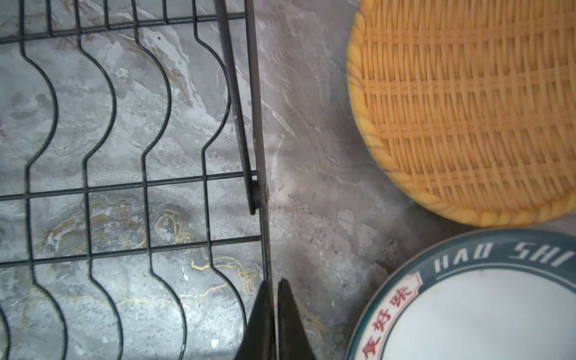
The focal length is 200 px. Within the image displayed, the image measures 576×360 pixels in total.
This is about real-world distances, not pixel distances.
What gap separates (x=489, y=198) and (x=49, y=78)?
0.998 feet

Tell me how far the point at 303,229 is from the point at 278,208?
2.2 cm

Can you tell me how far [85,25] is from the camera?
0.15 metres

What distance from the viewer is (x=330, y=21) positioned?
0.14 m

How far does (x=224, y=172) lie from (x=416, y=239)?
0.457 feet

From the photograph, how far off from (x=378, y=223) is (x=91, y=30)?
24.1 centimetres

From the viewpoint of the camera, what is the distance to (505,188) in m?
0.12

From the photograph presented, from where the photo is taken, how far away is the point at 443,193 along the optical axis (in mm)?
120

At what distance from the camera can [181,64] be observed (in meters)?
0.14

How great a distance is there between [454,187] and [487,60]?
0.08 meters

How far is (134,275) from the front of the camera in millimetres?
141

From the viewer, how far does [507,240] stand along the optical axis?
0.12 metres

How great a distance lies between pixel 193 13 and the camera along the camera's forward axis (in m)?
0.14

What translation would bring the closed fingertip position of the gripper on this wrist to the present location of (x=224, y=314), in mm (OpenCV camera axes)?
(-33, 38, 45)

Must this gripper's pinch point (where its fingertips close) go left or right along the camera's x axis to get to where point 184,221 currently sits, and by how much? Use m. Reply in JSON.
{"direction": "left", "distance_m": 0.062}

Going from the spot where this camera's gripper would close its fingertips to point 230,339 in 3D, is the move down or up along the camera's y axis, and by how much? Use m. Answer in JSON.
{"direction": "down", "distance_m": 0.054}

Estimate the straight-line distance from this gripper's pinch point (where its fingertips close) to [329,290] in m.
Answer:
0.06

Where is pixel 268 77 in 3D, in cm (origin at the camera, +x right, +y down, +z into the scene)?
(-0.4, -6.6, 14.2)

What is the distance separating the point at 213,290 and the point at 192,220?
4.8 centimetres

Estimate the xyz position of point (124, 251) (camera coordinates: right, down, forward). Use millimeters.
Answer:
(-105, 49, 142)

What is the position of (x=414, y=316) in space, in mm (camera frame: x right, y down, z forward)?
(91, 85, 130)

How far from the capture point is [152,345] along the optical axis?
139mm
